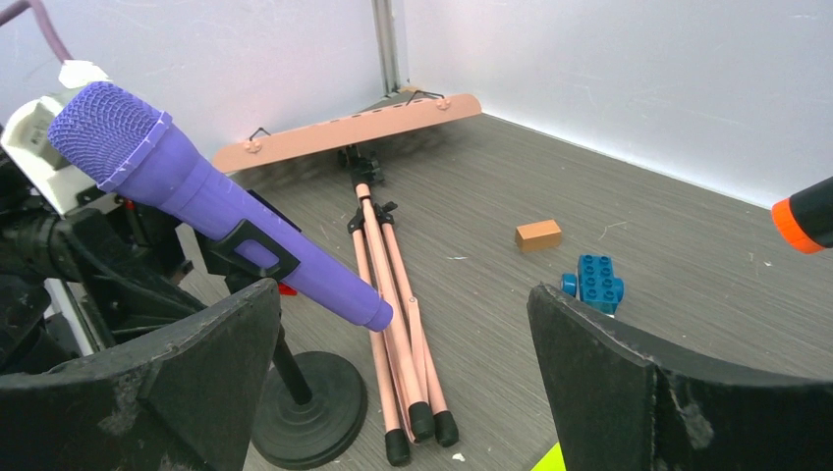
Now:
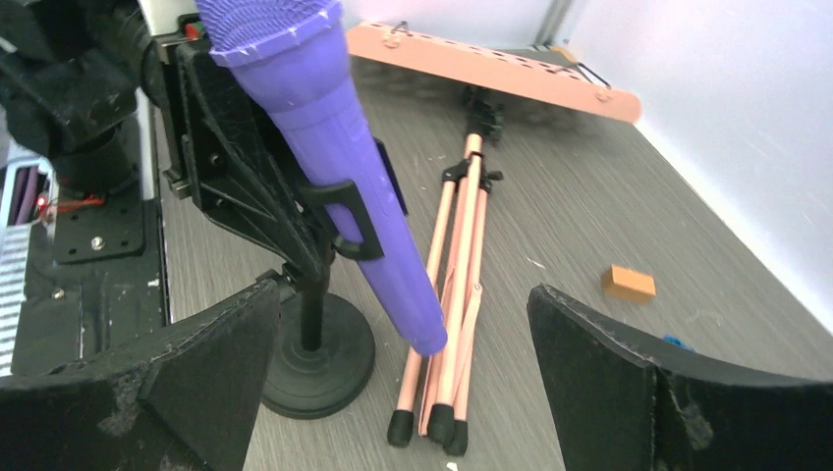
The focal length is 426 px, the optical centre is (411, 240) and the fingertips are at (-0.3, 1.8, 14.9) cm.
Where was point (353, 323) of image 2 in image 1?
[330, 363]
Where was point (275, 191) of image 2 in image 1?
[179, 298]
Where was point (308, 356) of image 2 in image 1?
[302, 409]
